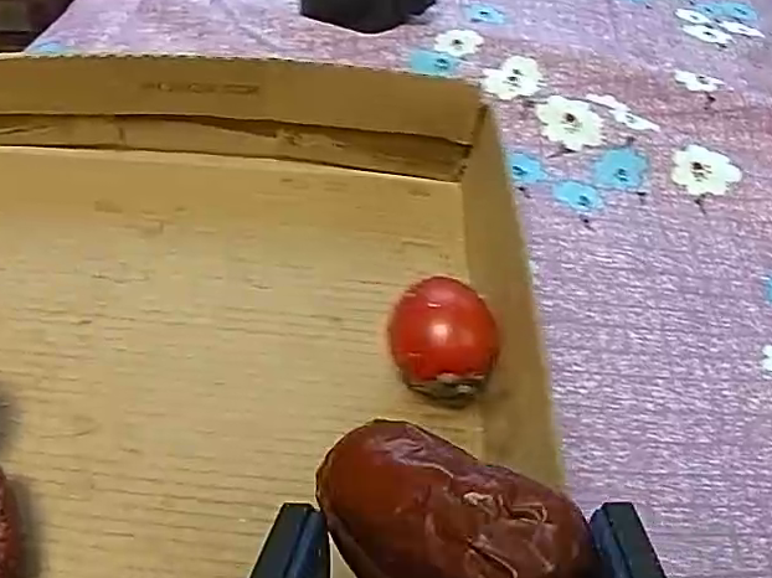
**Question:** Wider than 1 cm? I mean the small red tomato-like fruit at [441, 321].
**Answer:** Yes.

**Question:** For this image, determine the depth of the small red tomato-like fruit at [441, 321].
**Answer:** Approx. 19.3 cm.

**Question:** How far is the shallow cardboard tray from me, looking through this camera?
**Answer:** Approx. 22.5 cm.

